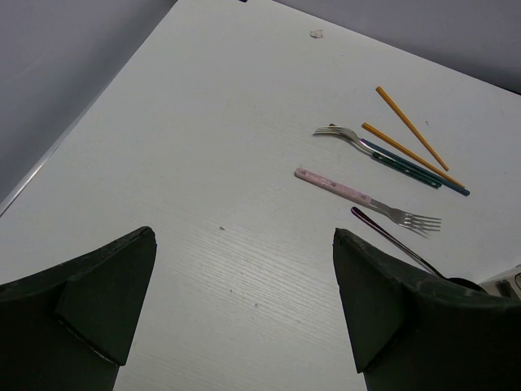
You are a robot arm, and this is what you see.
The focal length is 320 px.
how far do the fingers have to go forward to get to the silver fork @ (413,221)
about 18.7 centimetres
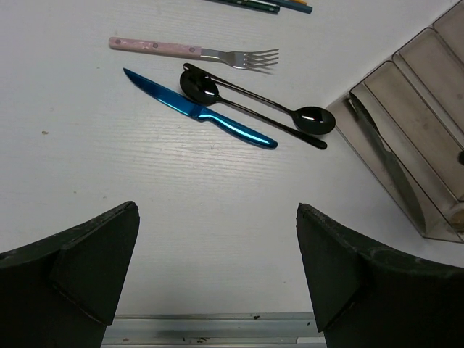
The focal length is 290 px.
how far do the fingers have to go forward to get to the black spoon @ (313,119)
about 20.8 centimetres
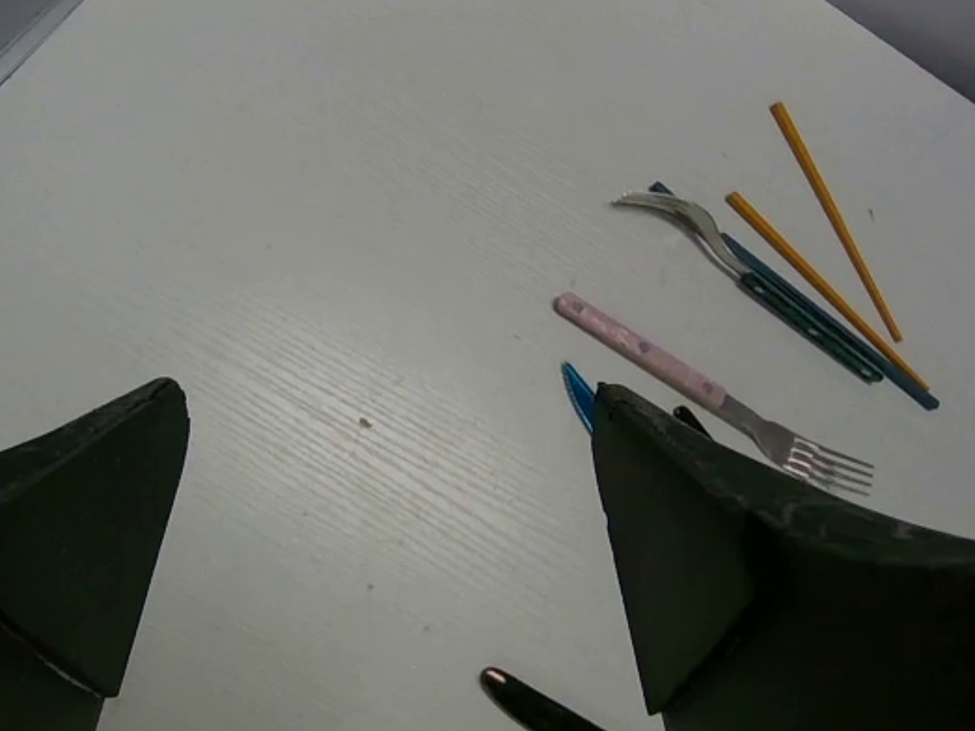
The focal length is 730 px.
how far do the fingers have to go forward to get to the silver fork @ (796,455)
about 13.5 centimetres
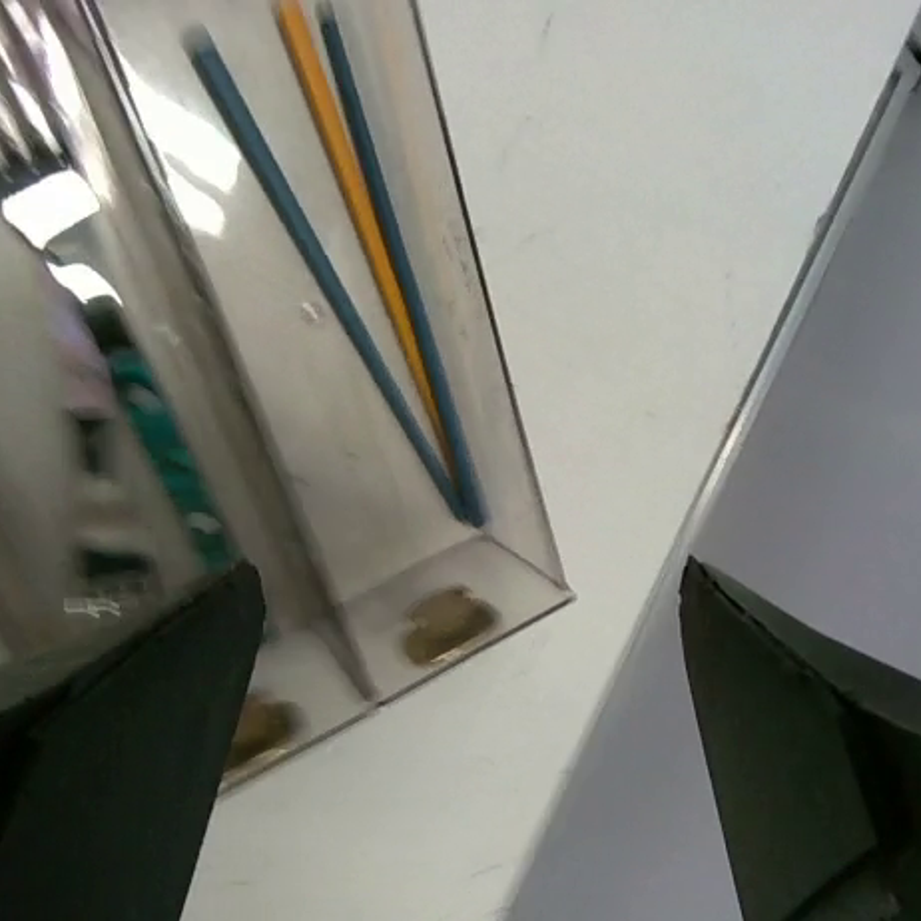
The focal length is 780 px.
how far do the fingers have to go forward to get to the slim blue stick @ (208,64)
about 16.7 centimetres
